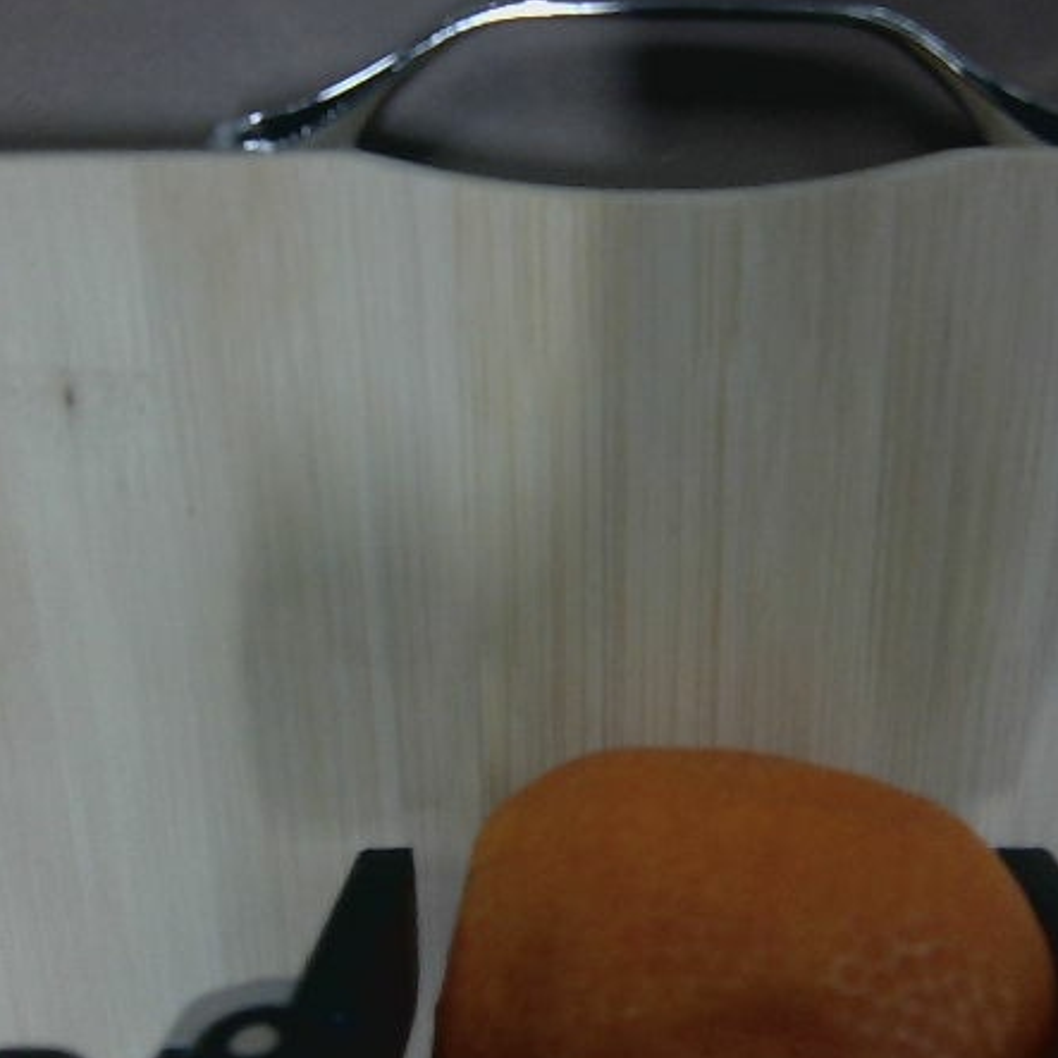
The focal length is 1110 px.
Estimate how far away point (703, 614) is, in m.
0.16
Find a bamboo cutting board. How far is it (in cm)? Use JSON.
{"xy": [299, 497], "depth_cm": 14.8}
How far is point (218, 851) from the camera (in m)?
0.16
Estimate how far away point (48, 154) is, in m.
0.14
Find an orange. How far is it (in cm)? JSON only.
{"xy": [677, 908], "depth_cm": 11.0}
